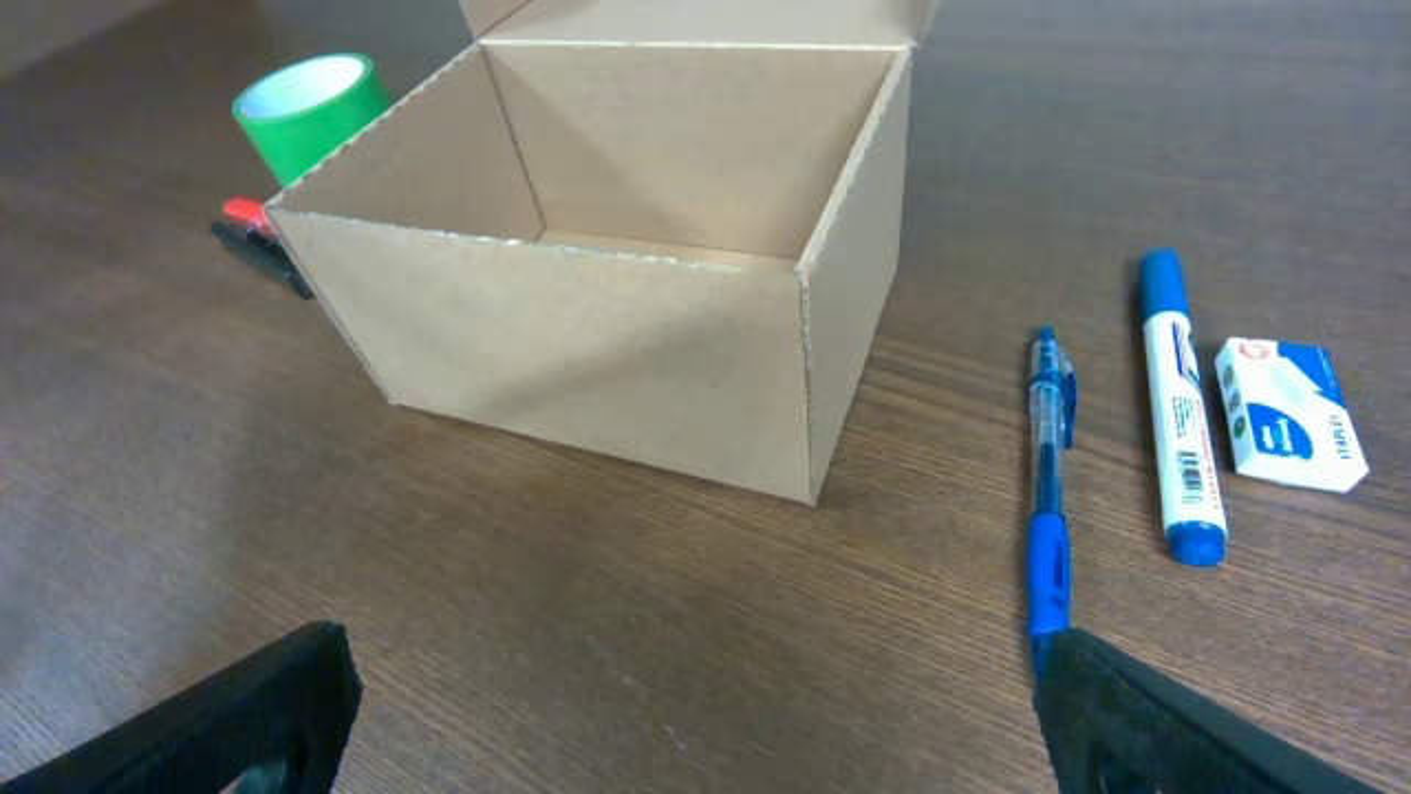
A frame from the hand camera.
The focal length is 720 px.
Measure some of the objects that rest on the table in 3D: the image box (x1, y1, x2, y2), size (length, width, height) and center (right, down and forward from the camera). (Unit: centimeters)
small blue white box: [1217, 337, 1369, 492], [5.1, 3.3, 1.7], [19.1, 0.8, 23.9] cm

